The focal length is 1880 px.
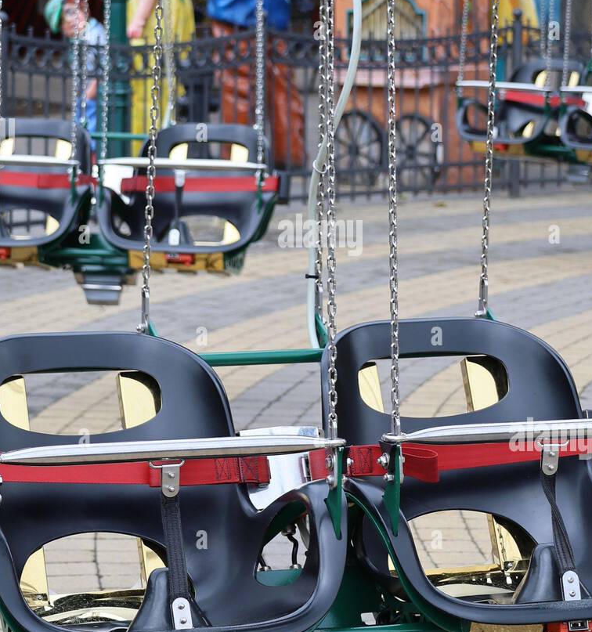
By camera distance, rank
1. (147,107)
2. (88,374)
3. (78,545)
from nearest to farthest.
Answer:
(78,545) → (88,374) → (147,107)

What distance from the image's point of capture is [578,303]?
10.4 meters

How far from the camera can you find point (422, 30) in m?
15.9

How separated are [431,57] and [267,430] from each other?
11.6 meters

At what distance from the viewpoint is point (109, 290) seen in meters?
8.18

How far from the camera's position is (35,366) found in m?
4.16

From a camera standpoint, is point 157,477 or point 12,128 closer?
point 157,477

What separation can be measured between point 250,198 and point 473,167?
25.7 feet

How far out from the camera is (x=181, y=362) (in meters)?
4.23

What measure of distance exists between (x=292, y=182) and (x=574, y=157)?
5.02m

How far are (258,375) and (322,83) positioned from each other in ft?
16.2

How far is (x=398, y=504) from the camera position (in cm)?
368

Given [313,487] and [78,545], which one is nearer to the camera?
[313,487]

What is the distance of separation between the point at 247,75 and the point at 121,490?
10989 millimetres

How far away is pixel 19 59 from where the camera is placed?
1332 cm

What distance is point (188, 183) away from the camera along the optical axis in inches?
330

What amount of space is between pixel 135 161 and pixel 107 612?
418 cm

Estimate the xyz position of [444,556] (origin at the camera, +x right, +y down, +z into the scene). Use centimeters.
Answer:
(47, 75, 590)

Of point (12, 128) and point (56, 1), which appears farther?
point (56, 1)

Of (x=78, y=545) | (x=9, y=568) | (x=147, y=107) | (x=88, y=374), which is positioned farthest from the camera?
(x=147, y=107)

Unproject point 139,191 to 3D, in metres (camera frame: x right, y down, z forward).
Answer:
(-0.68, -0.54, 8.22)

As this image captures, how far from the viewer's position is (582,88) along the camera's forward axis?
34.7ft

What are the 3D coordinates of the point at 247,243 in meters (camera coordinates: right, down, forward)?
(-0.21, -0.31, 8.00)
